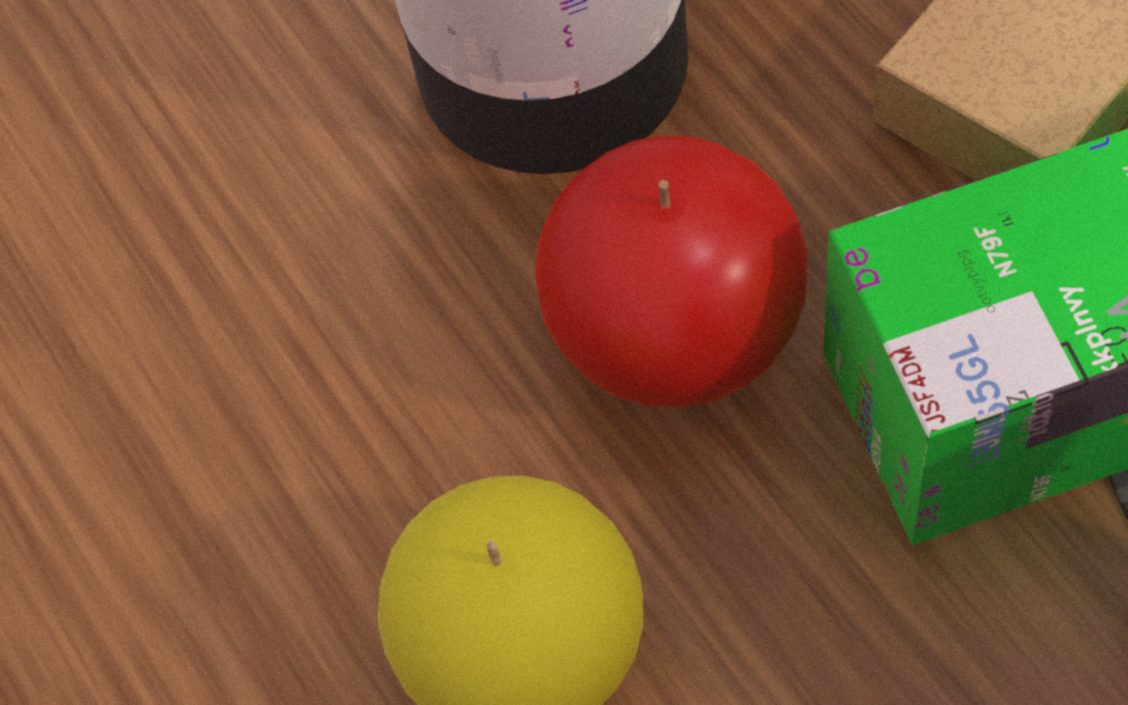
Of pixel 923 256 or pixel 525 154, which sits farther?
pixel 525 154

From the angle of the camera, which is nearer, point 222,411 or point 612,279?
point 612,279

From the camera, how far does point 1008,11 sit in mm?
610

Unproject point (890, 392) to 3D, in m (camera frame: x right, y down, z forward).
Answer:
(0.085, 0.010, 0.527)

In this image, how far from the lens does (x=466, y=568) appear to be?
0.506 metres

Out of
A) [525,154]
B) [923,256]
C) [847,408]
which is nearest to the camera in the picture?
[923,256]

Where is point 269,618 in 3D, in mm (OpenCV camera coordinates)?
(-83, 75, 573)

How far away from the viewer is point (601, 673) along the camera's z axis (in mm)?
512

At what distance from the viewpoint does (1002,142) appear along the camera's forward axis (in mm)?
592

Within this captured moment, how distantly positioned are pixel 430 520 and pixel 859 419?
13.2cm

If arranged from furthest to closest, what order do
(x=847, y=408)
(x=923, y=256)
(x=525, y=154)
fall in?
(x=525, y=154), (x=847, y=408), (x=923, y=256)

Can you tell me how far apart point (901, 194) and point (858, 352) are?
0.090 meters

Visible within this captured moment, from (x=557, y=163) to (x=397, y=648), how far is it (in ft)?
0.593

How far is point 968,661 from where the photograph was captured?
21.59 inches

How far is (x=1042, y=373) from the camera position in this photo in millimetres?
508

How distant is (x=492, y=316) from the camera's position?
61.3 cm

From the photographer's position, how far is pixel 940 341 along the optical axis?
51.5cm

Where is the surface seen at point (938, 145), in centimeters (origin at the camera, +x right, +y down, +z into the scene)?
(11.4, -6.3, 61.6)

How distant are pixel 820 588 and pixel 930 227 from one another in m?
0.106

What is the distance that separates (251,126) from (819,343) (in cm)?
19.7

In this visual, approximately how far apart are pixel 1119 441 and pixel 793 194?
13.1 centimetres

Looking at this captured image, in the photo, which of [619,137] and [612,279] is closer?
[612,279]

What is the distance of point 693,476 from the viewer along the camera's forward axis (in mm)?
582
